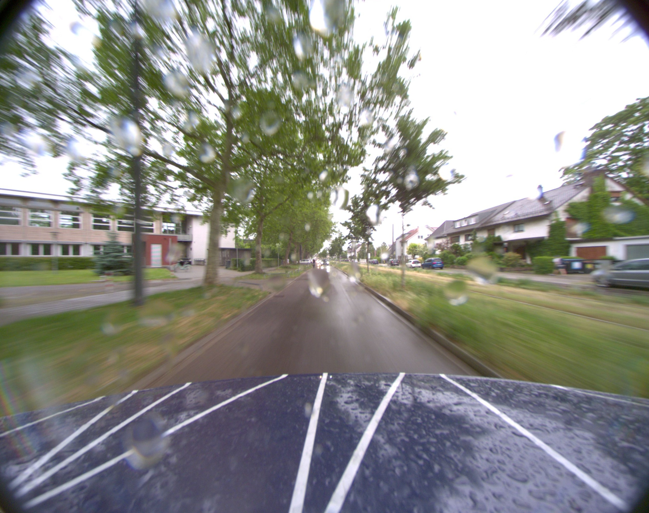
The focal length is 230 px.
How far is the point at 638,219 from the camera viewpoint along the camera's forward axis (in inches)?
960

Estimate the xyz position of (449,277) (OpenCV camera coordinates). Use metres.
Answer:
(10.75, 1.56, 19.76)

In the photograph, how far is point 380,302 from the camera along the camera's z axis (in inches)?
323

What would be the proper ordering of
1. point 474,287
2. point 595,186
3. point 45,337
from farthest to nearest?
point 595,186
point 474,287
point 45,337

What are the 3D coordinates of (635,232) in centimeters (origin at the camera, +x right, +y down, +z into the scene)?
(3315, -290, 2442)

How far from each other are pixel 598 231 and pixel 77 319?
3970 cm

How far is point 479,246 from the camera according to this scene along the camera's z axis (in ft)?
106

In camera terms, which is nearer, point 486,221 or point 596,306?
point 596,306

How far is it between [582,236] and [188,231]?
52287 millimetres

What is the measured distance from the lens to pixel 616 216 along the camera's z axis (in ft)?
80.0

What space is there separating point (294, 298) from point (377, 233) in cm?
797

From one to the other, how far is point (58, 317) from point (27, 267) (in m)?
21.9

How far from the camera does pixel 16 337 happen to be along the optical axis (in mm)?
4410

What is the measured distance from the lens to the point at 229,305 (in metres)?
7.70

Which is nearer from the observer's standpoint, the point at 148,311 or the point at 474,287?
the point at 148,311

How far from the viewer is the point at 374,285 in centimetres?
1105

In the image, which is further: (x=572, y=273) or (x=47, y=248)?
(x=47, y=248)

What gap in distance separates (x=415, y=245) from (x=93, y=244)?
57280 millimetres

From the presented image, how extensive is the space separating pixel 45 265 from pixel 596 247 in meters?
50.5

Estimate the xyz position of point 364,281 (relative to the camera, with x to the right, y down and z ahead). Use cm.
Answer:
(217, 124, 1285)

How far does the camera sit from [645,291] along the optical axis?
462 inches

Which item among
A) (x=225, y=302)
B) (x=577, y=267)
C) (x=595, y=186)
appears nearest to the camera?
(x=225, y=302)

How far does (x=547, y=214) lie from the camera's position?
2464cm
